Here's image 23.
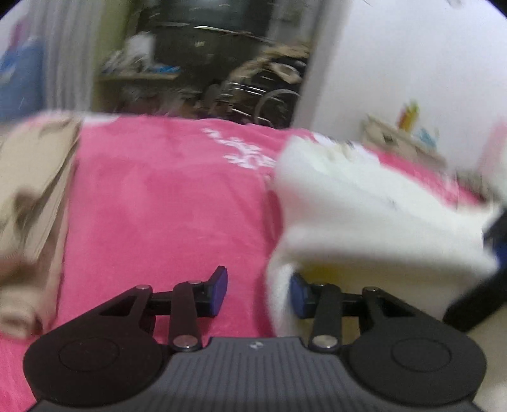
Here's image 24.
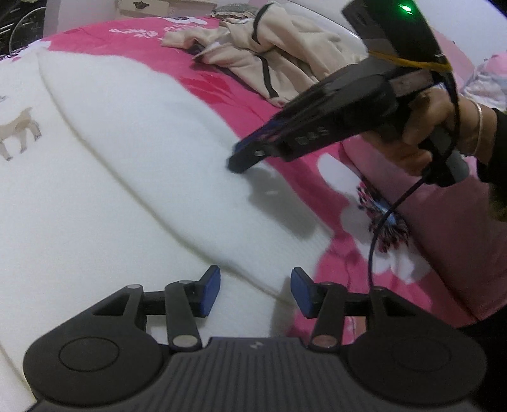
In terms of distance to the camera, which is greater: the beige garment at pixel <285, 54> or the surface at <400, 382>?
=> The beige garment at pixel <285, 54>
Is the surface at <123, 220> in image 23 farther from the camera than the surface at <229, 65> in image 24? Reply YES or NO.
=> NO
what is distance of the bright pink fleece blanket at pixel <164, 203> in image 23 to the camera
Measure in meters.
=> 0.209 m
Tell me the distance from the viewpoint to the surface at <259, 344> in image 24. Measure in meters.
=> 0.061 m
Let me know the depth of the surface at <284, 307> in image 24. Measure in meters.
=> 0.169 m
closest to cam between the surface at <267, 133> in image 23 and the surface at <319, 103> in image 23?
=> The surface at <267, 133> in image 23
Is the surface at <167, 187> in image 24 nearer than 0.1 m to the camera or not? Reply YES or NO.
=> NO
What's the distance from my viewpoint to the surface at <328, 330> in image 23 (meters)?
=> 0.065 m
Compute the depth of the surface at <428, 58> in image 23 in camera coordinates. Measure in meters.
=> 1.050 m
